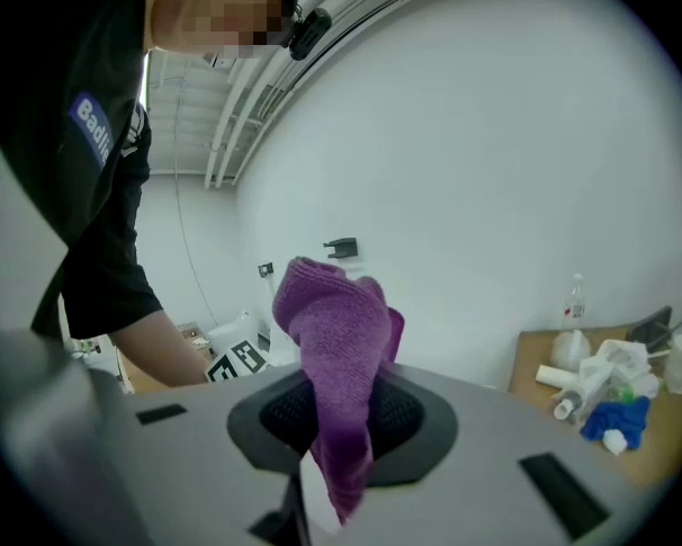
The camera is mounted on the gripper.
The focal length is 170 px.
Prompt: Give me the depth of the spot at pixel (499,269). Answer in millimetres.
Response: approx. 478 millimetres

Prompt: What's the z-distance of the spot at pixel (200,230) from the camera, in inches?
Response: approx. 78.7 inches

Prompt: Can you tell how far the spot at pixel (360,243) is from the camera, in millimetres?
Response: approx. 888 millimetres

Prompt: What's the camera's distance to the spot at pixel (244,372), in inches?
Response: approx. 7.8 inches

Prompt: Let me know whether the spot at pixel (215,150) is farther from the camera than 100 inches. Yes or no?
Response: no

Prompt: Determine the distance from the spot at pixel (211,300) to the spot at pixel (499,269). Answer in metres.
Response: approx. 2.936 metres

